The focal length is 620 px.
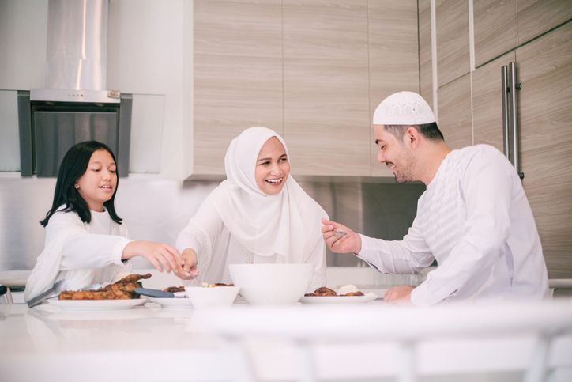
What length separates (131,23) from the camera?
3889mm

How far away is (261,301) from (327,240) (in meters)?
0.67

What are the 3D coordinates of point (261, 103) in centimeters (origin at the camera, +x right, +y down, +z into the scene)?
(-14, -52, 366)

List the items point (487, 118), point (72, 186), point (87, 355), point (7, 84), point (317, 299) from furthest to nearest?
point (7, 84)
point (487, 118)
point (72, 186)
point (317, 299)
point (87, 355)

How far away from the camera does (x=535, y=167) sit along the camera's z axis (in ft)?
9.01

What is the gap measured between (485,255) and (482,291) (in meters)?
0.24

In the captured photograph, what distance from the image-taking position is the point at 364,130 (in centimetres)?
374

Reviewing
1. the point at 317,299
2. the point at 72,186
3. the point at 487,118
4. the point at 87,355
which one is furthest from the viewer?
the point at 487,118

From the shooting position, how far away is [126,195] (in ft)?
12.5

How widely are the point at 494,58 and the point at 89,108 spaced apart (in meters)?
2.21

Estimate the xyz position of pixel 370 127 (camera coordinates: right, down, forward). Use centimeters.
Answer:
(51, -38, 374)

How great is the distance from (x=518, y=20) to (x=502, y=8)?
0.17 metres

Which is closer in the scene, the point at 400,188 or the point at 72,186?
the point at 72,186

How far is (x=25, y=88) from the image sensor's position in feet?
12.2

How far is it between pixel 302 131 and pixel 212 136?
530 millimetres

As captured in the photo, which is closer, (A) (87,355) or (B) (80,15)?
(A) (87,355)

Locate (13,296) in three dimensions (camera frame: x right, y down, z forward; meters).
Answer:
(-1.33, 0.52, 3.05)

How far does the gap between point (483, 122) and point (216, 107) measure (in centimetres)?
147

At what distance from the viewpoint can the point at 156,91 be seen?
12.7 feet

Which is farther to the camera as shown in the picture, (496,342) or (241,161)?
(241,161)

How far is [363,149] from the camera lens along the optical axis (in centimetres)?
374

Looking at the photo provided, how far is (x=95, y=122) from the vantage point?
3.54 metres

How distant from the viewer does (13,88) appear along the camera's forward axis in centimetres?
371
